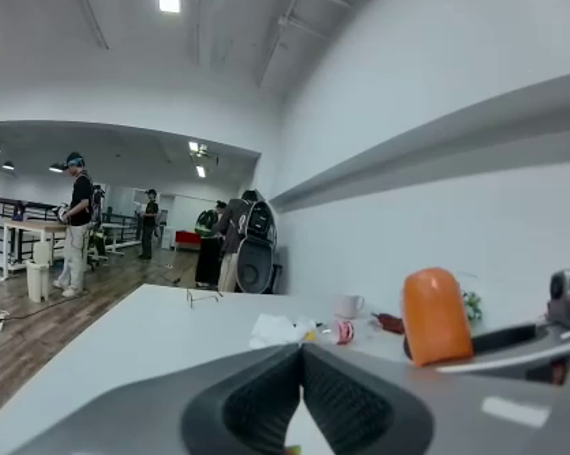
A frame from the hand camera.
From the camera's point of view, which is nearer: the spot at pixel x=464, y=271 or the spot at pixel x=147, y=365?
The spot at pixel x=147, y=365.

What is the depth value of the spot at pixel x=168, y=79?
Approximately 2211 mm.

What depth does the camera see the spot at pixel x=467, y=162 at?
Approximately 576 mm.

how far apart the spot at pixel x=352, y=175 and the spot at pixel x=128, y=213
Approximately 5370 mm.

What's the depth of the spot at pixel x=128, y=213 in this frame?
Approximately 4468 mm.

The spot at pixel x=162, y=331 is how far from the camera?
Approximately 419 mm.

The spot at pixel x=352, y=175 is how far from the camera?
Approximately 1248 mm.

